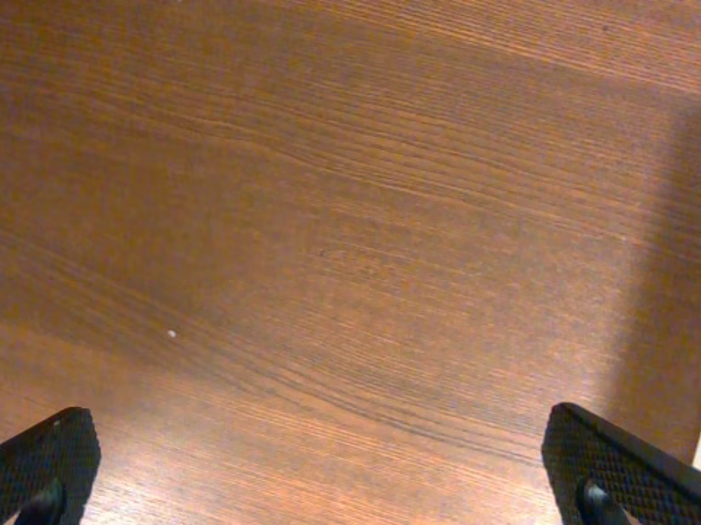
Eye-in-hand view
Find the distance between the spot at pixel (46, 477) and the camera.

Along the camera's viewing axis, the spot at pixel (46, 477) is 7.6 centimetres out.

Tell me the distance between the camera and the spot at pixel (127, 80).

Relative to the camera, the spot at pixel (127, 80) sits at a depth of 33.6 centimetres.

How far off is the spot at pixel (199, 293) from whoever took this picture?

The distance between the lens and the spot at pixel (199, 293) is 34.0 centimetres.

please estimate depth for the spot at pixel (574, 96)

Looking through the camera, the spot at pixel (574, 96) is about 32.1 centimetres away.

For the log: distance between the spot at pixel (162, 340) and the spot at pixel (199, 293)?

Going straight from the spot at pixel (162, 340) to the spot at pixel (199, 293) covers 4.5 centimetres.

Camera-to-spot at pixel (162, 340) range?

The spot at pixel (162, 340) has a depth from the camera of 34.3 centimetres.

